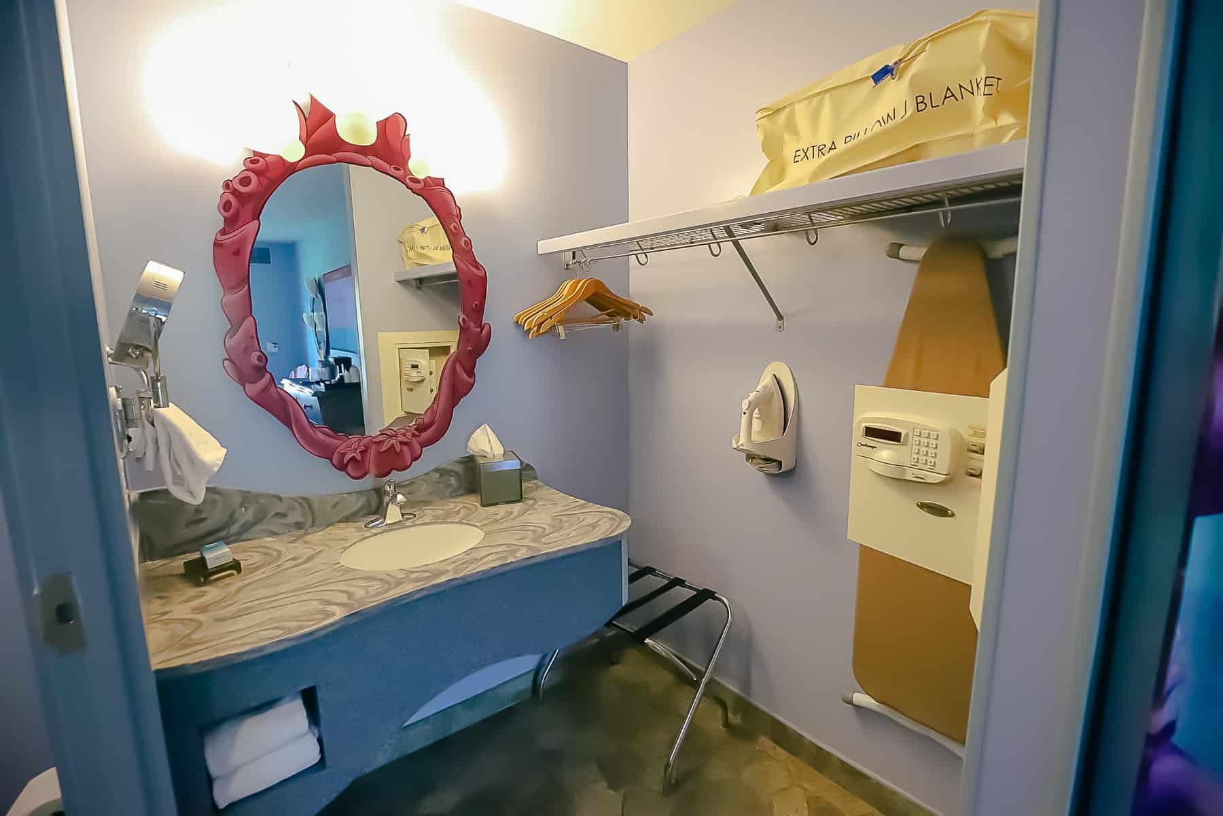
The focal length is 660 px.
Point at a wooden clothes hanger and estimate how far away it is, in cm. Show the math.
Location: (586, 296)
Opposite edges: (527, 322), (639, 304)
Apparent size = √((639 − 527)² + (322 − 304)²) = 113 px
Physical size ≈ 37.0 cm
Depth = focal length × physical size / apparent size = 660 × 37.0 / 113 = 216.1 cm
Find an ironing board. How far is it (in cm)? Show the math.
Location: (894, 587)
Opposite edges: (909, 716), (953, 239)
Apparent size = √((953 − 909)² + (716 − 239)²) = 479 px
Physical size ≈ 123.7 cm
Depth = focal length × physical size / apparent size = 660 × 123.7 / 479 = 170.4 cm
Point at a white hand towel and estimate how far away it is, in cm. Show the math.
Location: (253, 736)
Opposite edges: (204, 760), (305, 710)
Apparent size = √((305 − 204)² + (760 − 710)²) = 113 px
Physical size ≈ 22.2 cm
Depth = focal length × physical size / apparent size = 660 × 22.2 / 113 = 129.7 cm
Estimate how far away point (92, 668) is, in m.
0.95
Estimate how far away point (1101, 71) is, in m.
0.83
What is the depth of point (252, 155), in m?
1.68
